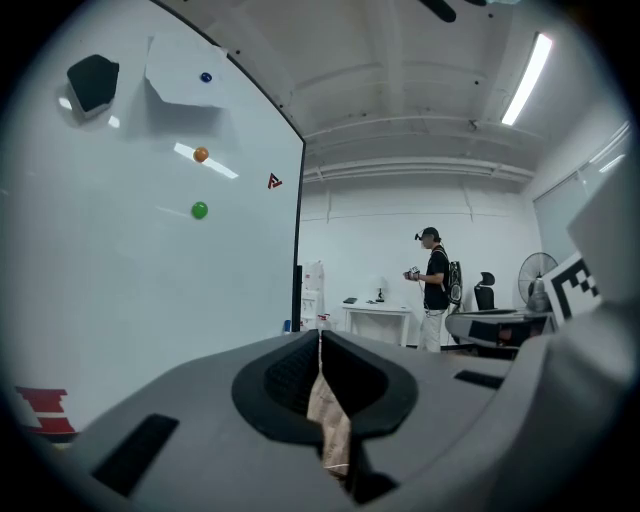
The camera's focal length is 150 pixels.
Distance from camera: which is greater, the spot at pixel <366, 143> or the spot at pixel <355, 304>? the spot at pixel <366, 143>
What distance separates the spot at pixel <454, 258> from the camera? 1.90 m
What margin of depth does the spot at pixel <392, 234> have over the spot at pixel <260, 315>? 1.95 m
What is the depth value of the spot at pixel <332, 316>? 2.47 m
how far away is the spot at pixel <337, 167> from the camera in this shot 2.19 m
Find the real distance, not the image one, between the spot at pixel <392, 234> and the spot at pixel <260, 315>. 2.42 m
